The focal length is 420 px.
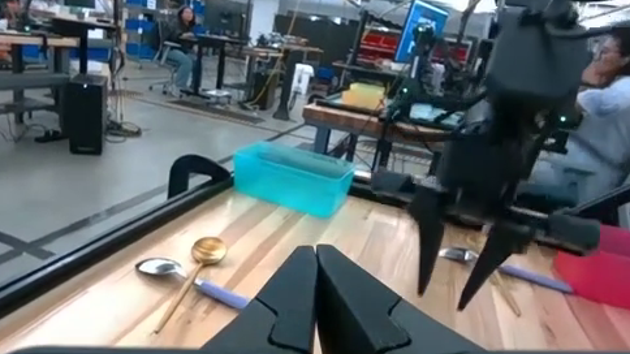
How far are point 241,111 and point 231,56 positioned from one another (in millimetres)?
698

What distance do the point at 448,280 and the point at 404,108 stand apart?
1446mm

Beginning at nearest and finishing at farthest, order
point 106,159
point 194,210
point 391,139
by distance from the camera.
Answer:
point 194,210, point 391,139, point 106,159

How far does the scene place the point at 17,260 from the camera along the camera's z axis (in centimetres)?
176.1

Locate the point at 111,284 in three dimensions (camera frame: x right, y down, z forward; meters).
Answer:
(-0.198, 0.104, 0.390)

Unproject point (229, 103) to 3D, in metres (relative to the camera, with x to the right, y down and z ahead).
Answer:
(-1.145, -0.978, 5.592)

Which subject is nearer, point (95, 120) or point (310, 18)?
point (95, 120)

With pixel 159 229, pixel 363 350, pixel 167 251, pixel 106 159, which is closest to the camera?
pixel 363 350

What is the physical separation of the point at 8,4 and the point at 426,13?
2882 millimetres

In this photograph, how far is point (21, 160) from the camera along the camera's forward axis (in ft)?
9.490

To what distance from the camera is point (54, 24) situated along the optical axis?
3343mm

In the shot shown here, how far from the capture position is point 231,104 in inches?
221.64

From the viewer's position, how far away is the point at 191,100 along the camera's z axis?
5.627 m

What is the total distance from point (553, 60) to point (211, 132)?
4410 mm

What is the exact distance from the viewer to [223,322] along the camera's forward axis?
373 mm

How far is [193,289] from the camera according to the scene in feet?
1.348

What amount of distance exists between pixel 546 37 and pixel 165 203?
0.459 metres

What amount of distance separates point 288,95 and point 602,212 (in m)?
4.831

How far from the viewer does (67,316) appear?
1.104 ft

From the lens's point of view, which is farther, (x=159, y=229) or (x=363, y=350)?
(x=159, y=229)

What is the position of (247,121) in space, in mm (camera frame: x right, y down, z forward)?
(-827, -673, 5139)

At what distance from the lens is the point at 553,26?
0.310 metres

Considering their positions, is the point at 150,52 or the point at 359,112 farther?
the point at 150,52
